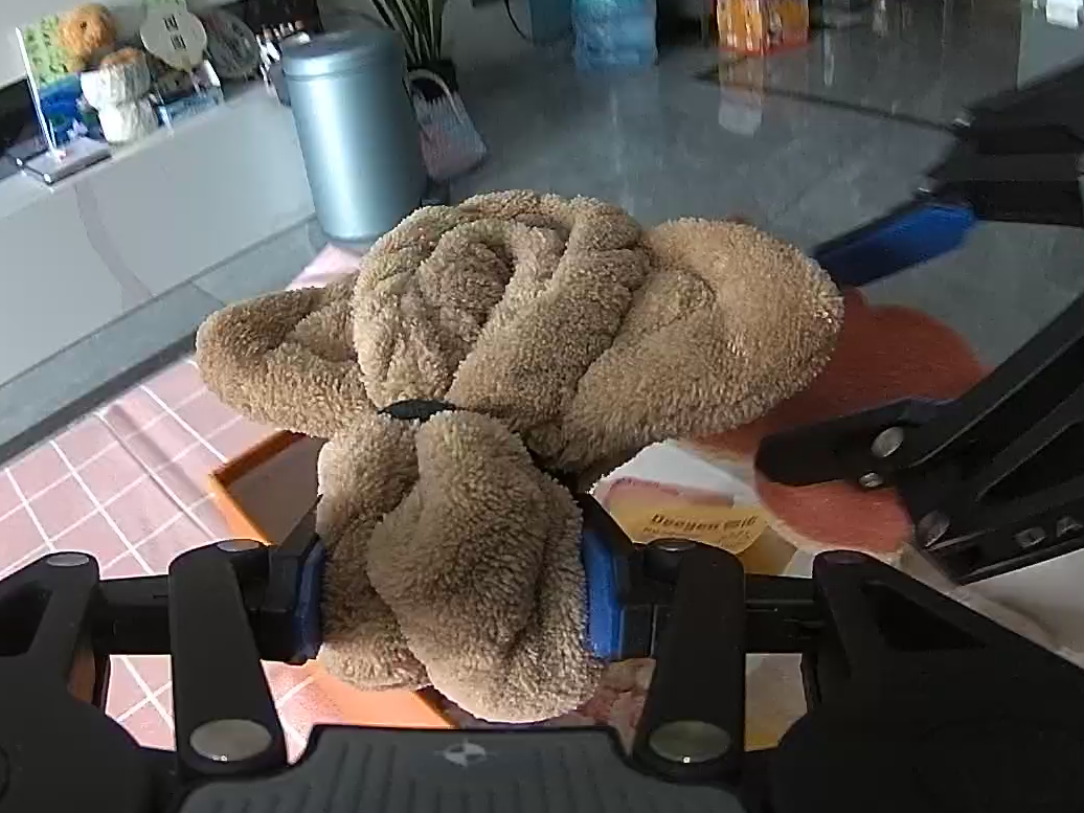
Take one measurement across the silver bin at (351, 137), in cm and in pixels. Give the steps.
Physical size ≈ 23.3 cm
Edges: (301, 147), (415, 119)
Size in the image = √((415 - 301)² + (147 - 119)²) = 117 px
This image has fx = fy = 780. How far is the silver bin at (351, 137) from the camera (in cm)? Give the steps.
Depth = focal length × physical size / size in the image = 780 × 23.3 / 117 = 155.3 cm
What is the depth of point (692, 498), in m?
0.304
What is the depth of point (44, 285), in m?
1.305
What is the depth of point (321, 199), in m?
1.581
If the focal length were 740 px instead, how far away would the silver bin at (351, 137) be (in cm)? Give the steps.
Depth = focal length × physical size / size in the image = 740 × 23.3 / 117 = 147.4 cm
